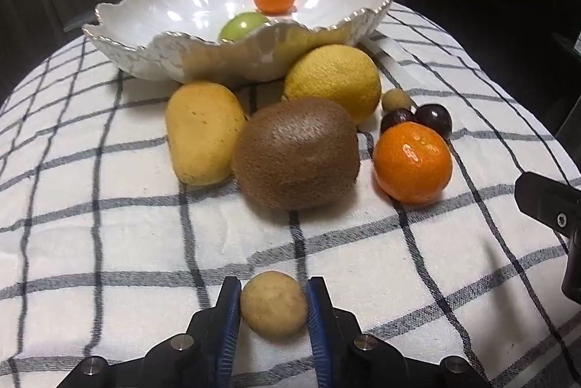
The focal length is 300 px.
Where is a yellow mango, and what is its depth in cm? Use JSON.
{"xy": [203, 132], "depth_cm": 15.7}
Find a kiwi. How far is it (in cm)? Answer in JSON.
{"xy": [296, 152], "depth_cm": 12.9}
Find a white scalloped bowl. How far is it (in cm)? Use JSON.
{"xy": [158, 55], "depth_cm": 16.3}
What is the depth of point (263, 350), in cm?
12.1
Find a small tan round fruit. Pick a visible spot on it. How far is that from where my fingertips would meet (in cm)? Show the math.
Where the fingertips would meet: at (272, 288), depth ≈ 13.1 cm
Small tan round fruit: at (273, 305), depth ≈ 10.3 cm
Forward = object depth − fingertip depth = 10.3 − 13.1 = -2.8 cm
Right of the fingertips ≈ 0.1 cm
Down from the fingertips ≈ -0.1 cm
Straight-line distance = √(forward² + right² + down²) = √((-2.8)² + 0.1² + (-0.1)²) = 2.8 cm
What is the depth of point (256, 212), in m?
0.162
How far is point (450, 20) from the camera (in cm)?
54.4
